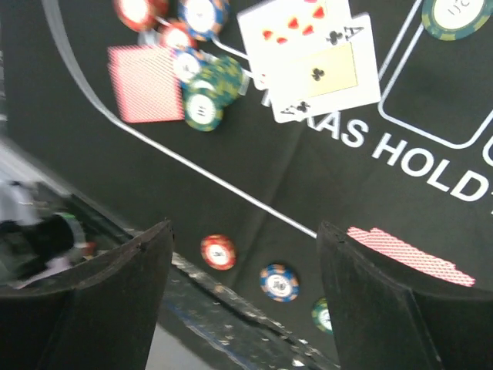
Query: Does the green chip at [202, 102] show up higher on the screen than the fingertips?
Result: Yes.
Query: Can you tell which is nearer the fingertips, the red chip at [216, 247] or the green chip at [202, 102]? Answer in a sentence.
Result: Go with the green chip.
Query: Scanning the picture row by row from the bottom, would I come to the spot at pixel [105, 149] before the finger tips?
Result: No.
